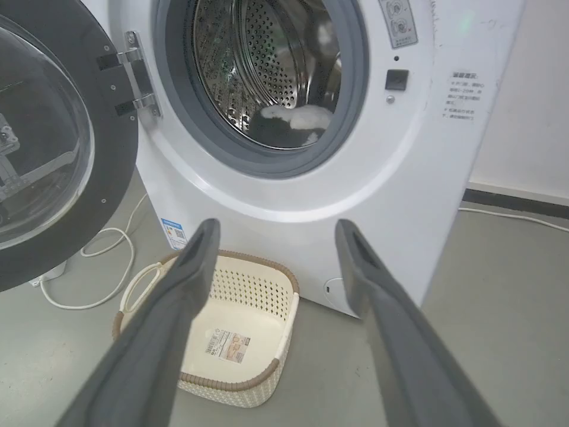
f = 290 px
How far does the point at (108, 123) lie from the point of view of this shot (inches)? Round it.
18 in
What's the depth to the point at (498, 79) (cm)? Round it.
28 cm
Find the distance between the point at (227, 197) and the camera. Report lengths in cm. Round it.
57 cm
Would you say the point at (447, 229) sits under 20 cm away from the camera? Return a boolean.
False
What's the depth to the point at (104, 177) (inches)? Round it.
18 in
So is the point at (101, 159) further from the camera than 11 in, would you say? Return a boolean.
True
